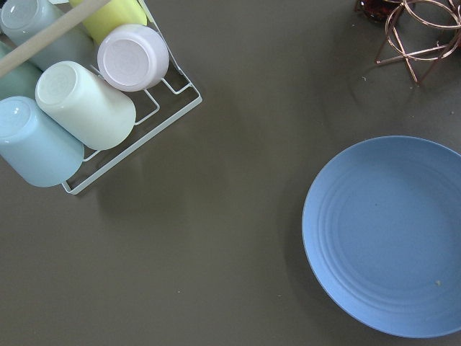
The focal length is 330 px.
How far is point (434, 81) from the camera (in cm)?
44.5
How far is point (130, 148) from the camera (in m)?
0.47
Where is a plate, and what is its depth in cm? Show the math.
Pixel: (389, 238)
Endpoints: (381, 137), (381, 331)
Span in pixels = 331 - 137 = 194 px
True span ≈ 22.1 cm
Distance from the camera = focal length · true span / span in pixels = 330 · 22.1 / 194 = 37.6 cm
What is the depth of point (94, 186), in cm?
47.5
